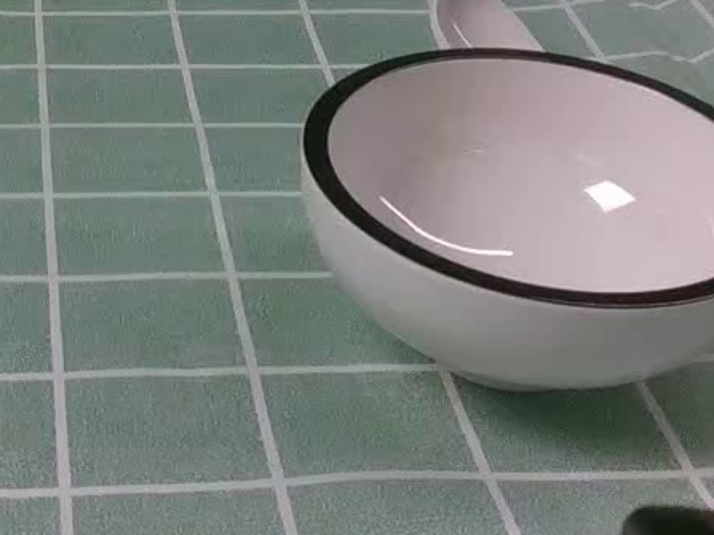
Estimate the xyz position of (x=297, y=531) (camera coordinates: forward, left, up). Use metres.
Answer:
(0.310, 0.013, -0.056)

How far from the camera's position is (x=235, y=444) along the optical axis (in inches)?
12.98

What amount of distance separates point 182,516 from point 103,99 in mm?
181

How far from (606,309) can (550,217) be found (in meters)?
0.081

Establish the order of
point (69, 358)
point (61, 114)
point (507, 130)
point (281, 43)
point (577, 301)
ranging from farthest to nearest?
point (281, 43)
point (61, 114)
point (507, 130)
point (69, 358)
point (577, 301)

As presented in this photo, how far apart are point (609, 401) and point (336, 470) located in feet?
0.241

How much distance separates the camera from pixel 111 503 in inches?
12.13

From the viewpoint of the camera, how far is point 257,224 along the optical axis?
0.403 metres

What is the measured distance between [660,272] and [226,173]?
133mm

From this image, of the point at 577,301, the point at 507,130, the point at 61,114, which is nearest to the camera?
the point at 577,301

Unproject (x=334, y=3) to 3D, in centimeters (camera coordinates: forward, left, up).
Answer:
(52.3, 0.8, 9.5)

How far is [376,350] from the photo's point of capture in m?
0.364

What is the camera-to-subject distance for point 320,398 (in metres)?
0.346

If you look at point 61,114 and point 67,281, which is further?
point 61,114

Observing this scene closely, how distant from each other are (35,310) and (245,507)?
83 mm

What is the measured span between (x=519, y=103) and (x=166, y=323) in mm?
109

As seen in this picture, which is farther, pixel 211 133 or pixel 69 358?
pixel 211 133

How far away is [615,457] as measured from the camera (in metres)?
0.343

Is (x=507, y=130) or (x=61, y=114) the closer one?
(x=507, y=130)

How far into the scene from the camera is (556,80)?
0.386 metres

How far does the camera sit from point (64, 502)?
307mm

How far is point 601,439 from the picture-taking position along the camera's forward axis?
34.8 cm

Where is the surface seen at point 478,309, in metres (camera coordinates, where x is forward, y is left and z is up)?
(0.305, -0.025, -0.009)
